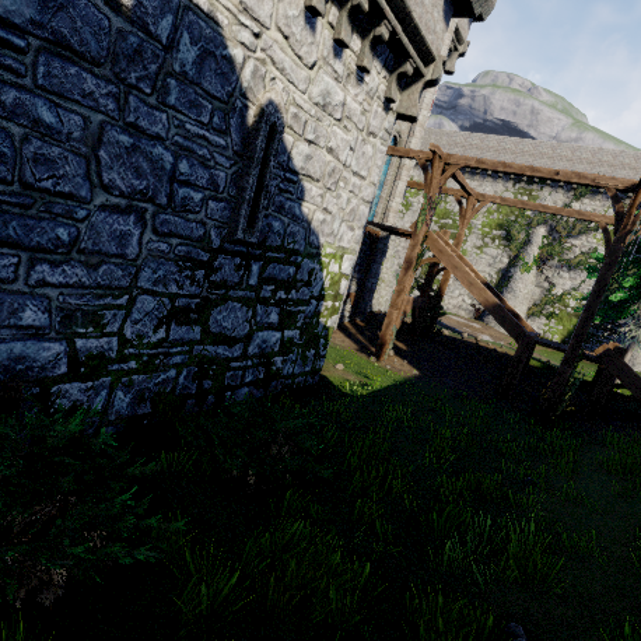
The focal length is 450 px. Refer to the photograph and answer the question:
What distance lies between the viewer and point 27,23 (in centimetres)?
444

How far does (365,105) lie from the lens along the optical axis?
10129 mm

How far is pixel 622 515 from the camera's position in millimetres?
7783

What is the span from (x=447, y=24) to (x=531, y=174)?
591 centimetres

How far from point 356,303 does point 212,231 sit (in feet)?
51.2

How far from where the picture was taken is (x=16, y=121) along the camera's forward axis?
4576 millimetres

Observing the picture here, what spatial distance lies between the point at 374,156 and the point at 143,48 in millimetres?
6629

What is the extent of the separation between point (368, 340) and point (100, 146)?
52.1 feet

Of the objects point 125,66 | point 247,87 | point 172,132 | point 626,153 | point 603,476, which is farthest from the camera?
point 626,153

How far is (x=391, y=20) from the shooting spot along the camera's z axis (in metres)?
9.13

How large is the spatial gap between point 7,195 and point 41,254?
0.71 metres

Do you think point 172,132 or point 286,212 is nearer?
point 172,132

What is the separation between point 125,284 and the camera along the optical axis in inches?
245

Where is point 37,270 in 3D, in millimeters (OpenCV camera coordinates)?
(-3324, -574, 5154)

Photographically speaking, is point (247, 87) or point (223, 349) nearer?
point (247, 87)

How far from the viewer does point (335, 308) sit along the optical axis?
1198 centimetres

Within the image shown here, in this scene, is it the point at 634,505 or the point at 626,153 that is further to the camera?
the point at 626,153

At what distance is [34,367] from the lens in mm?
5444

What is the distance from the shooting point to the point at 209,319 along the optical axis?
26.0 feet

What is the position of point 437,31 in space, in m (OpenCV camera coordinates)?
(2.65, -6.60, 10.91)

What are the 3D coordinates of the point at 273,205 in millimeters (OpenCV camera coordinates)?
(-894, -2128, 8477)

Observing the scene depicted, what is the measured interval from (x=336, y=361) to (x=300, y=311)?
5.00 m

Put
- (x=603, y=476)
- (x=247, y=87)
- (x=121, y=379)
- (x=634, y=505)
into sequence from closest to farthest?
(x=121, y=379)
(x=247, y=87)
(x=634, y=505)
(x=603, y=476)
